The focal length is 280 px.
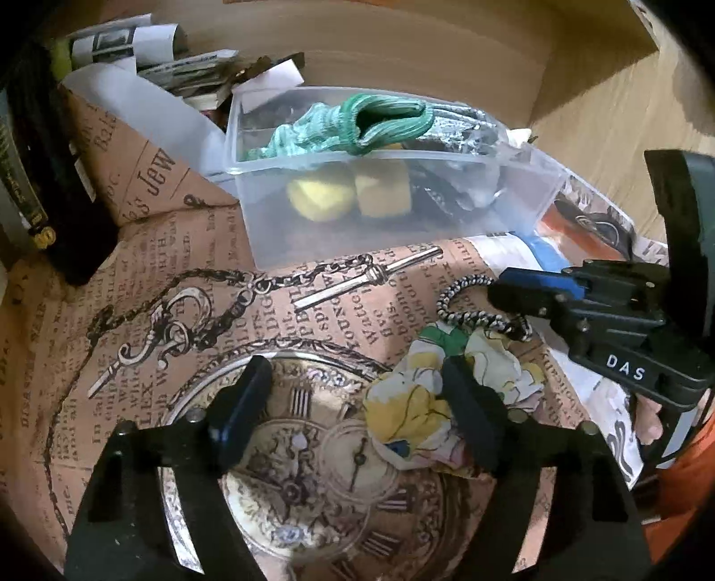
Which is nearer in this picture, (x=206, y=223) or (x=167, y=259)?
(x=167, y=259)

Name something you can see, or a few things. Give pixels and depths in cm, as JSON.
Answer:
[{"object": "clock-printed paper", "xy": [133, 286], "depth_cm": 13.6}, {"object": "crumpled floral cloth", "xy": [415, 410], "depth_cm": 9.9}]

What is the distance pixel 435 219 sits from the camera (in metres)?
0.171

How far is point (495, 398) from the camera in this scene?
3.08 inches

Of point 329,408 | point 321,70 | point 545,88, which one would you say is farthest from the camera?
point 545,88

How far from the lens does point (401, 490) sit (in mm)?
86

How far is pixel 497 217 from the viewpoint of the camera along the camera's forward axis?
0.195 m

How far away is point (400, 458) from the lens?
3.67 inches

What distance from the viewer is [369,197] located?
0.136 m

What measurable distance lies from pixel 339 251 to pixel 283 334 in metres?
0.062

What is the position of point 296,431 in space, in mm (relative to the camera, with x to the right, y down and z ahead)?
(-25, 59, 100)

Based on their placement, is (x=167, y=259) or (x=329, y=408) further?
(x=167, y=259)

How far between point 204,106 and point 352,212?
19.1cm

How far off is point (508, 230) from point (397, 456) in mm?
210

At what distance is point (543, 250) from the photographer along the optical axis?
21.1 centimetres

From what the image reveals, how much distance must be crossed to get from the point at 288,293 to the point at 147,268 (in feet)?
0.348

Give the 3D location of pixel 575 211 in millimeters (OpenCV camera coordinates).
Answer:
(319, -113, 297)

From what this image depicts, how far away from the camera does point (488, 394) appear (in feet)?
0.264
